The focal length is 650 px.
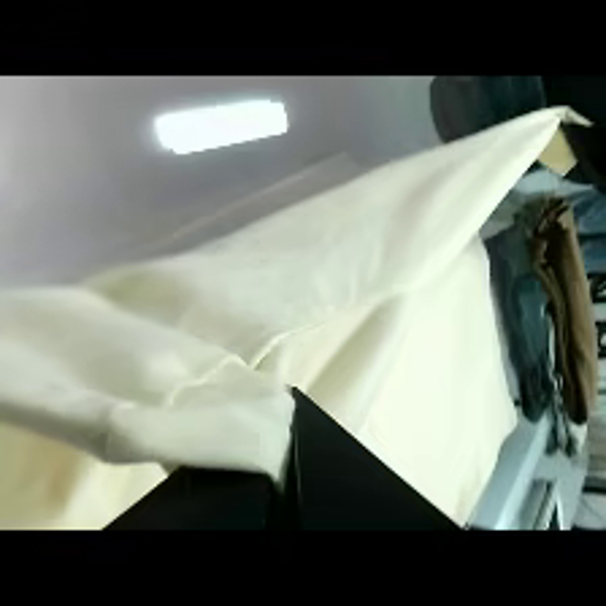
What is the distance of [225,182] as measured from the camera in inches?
13.71

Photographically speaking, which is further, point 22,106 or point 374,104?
point 374,104

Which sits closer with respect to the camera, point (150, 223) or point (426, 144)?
point (150, 223)

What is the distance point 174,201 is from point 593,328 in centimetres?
80.0

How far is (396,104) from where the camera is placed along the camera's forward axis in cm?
53.4

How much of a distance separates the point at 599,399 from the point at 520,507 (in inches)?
12.47

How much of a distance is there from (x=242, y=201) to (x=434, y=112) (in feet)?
1.04

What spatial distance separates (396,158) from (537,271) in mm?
439

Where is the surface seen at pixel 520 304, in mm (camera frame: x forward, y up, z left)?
(871, 12, -320)

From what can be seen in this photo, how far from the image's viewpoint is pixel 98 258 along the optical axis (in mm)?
277

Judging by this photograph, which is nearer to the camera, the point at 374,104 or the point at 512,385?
the point at 374,104

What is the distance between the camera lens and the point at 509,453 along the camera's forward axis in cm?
81.4

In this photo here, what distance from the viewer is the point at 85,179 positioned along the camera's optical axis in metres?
0.27

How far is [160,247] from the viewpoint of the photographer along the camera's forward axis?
30.9 cm

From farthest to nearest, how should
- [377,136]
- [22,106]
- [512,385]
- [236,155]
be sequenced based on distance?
1. [512,385]
2. [377,136]
3. [236,155]
4. [22,106]

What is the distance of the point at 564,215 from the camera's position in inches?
35.58

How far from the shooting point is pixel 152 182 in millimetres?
303

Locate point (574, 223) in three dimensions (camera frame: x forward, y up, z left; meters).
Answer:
(0.914, 0.127, -0.412)

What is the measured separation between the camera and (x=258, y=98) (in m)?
0.37

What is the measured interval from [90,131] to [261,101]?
0.13m

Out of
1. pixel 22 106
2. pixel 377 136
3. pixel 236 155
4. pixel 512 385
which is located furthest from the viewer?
pixel 512 385

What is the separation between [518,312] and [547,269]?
7.9 centimetres

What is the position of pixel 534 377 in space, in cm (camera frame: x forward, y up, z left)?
(91.9, -9.1, -35.7)
